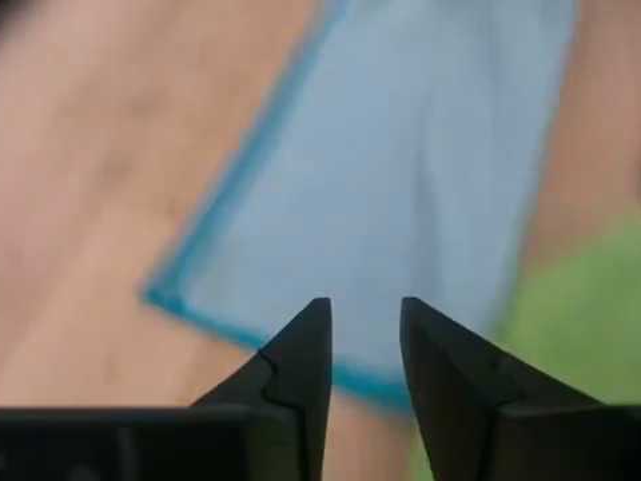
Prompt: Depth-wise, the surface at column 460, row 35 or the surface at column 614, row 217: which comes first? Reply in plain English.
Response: The surface at column 614, row 217 is the nearer one.

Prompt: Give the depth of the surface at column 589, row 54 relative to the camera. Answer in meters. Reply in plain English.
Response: That's 0.266 m.

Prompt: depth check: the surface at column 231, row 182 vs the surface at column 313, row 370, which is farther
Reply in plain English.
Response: Farther: the surface at column 231, row 182

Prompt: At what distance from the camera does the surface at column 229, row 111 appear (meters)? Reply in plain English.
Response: About 0.285 m.

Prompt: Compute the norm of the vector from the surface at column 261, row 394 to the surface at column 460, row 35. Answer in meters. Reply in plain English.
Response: Close to 0.297 m.

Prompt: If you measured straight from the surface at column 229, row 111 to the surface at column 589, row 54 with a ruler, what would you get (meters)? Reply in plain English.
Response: About 0.231 m, straight-line.

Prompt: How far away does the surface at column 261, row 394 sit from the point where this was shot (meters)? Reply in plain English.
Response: Close to 0.060 m.

